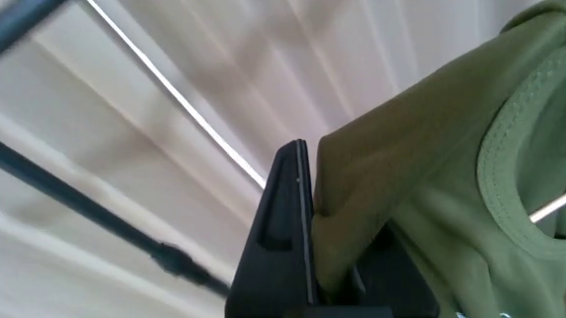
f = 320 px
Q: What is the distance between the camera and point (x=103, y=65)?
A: 0.453 m.
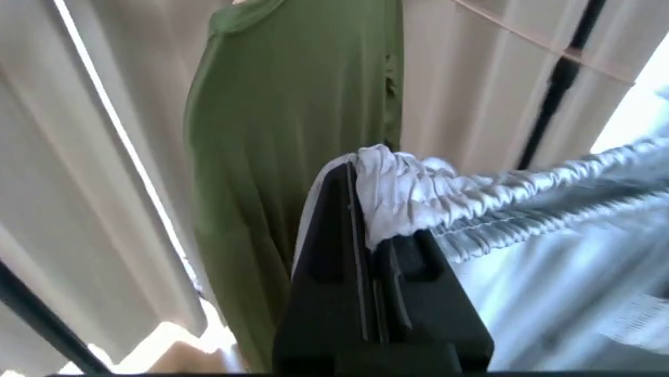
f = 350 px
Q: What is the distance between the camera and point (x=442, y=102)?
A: 0.709 m.
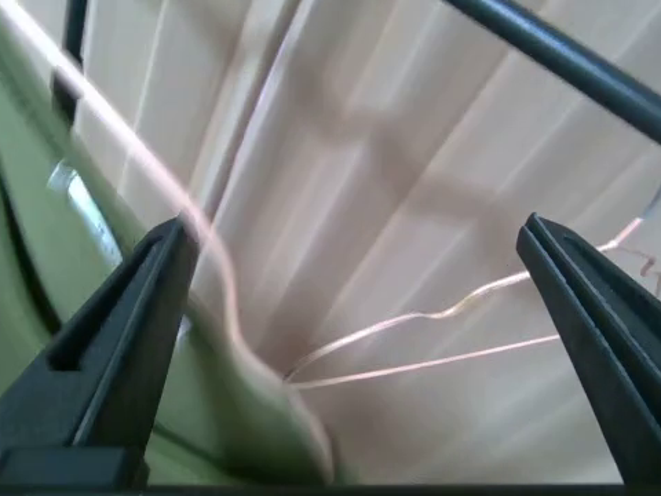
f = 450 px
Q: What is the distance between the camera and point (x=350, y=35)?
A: 0.507 m.
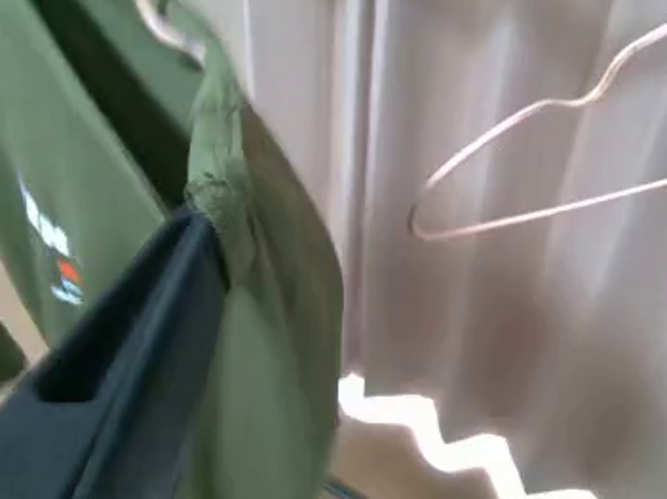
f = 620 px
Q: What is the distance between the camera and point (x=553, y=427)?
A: 0.927 m.
